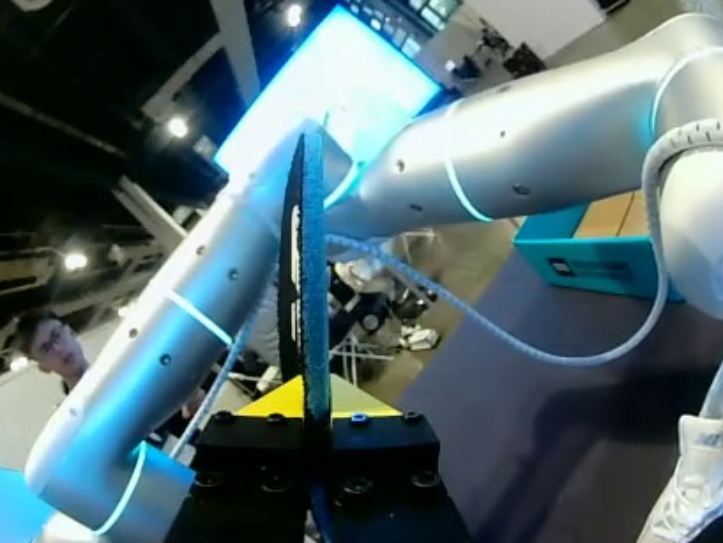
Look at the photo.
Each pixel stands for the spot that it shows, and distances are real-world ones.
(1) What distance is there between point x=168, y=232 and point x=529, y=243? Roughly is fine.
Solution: 617 centimetres
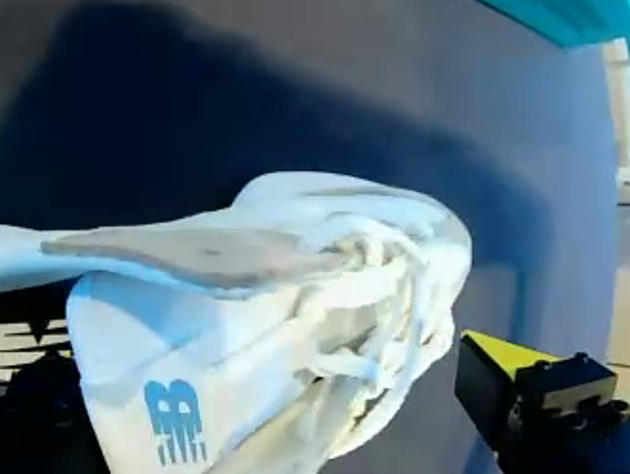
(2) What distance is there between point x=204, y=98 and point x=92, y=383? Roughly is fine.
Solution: 14 centimetres
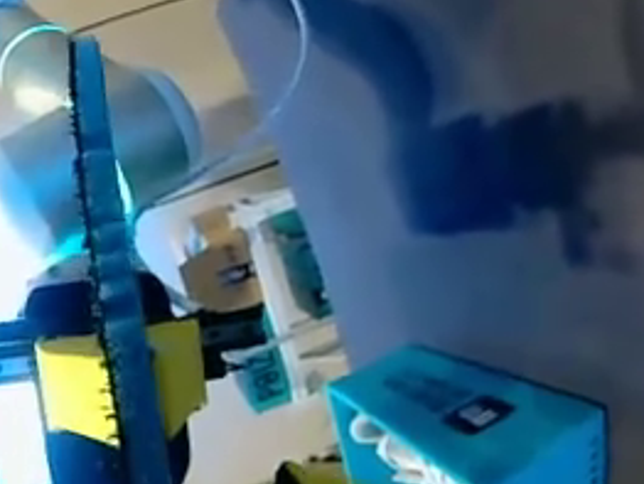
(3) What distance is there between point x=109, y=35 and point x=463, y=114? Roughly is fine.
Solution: 189 centimetres
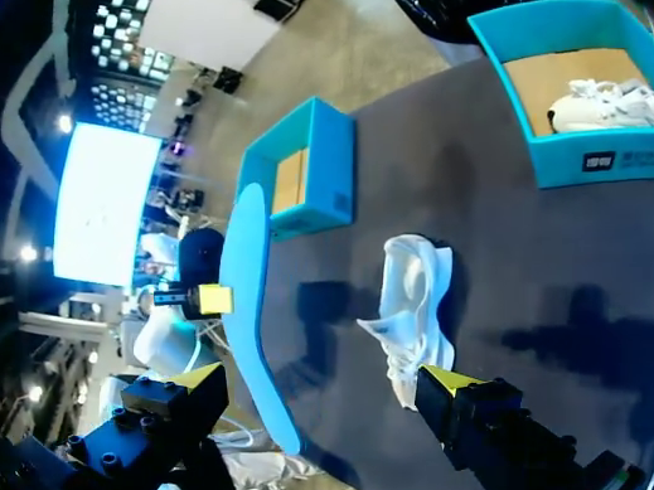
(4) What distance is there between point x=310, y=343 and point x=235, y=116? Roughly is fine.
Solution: 462 centimetres
